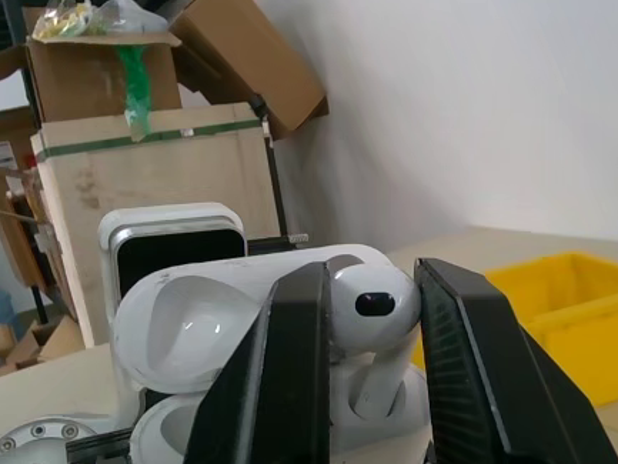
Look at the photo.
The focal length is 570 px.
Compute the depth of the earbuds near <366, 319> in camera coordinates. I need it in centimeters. Roughly 8.9 cm from the viewpoint.
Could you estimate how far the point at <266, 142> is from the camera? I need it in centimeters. The point at <266, 142> sits about 121.3 cm away.
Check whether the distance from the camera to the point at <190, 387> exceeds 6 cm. yes
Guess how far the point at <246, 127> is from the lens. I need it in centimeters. It's roughly 118.4 cm from the lens.
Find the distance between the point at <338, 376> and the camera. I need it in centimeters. Its depth is about 9.8 cm.
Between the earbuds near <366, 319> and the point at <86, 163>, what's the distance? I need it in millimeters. Best guess: 1037 mm.
